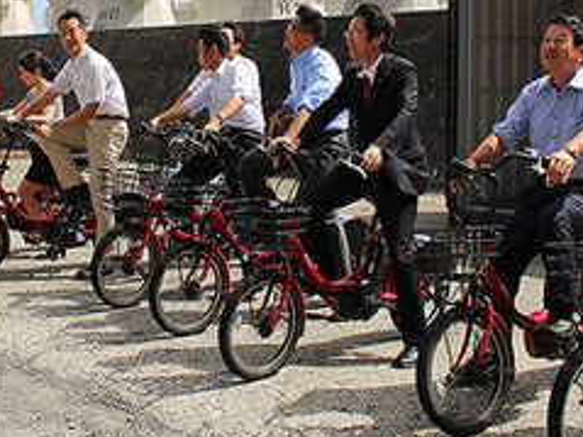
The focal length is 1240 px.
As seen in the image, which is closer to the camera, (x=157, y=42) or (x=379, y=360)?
(x=379, y=360)

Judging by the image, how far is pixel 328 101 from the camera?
251 inches

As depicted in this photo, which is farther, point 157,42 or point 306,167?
point 157,42

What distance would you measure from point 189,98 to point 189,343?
2.38 m

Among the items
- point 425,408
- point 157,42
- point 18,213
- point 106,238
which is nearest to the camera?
point 425,408

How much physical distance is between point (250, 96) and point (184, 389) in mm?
2963

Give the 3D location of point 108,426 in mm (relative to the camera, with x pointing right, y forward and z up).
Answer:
(-800, 5471, -902)

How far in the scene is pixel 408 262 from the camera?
596 cm

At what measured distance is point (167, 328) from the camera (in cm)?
680

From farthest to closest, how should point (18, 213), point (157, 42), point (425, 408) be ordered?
1. point (157, 42)
2. point (18, 213)
3. point (425, 408)

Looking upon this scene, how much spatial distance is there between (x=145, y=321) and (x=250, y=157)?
3.78 feet

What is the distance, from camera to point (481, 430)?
528cm

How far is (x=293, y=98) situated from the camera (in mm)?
7794

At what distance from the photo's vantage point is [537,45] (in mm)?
12732

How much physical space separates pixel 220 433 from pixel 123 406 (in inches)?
24.2

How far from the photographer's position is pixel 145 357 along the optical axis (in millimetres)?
6530

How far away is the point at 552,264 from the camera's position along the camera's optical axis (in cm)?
498

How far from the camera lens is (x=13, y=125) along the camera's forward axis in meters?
8.53

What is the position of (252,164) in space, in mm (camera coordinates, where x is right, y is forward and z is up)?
(-227, 7206, 312)

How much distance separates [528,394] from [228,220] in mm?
1771

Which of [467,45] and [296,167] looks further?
[467,45]

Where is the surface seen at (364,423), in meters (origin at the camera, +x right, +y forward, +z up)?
(0.31, 5.44, -0.87)

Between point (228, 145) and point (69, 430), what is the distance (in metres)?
2.89
